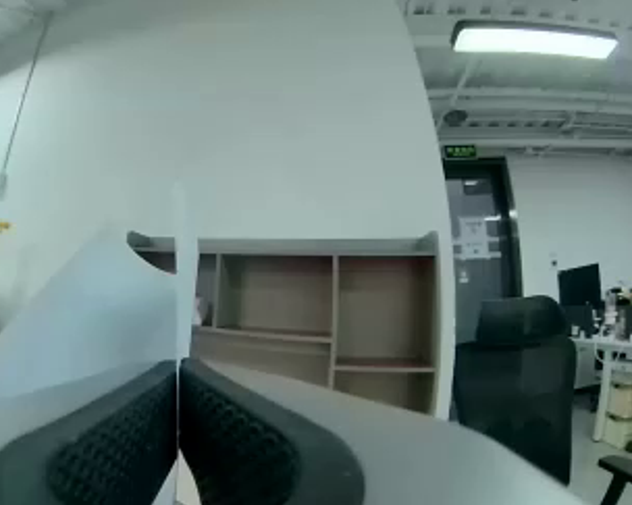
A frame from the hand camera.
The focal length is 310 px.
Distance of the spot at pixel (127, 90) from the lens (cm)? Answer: Roughly 106.4 centimeters
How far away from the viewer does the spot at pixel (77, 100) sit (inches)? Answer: Roughly 42.1 inches
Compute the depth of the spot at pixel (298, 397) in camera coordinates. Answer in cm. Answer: Roughly 8.5 centimeters
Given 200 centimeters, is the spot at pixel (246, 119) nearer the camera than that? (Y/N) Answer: Y
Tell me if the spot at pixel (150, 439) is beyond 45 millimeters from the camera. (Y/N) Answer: Y
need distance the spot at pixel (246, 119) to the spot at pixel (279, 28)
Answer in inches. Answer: Roughly 17.3 inches
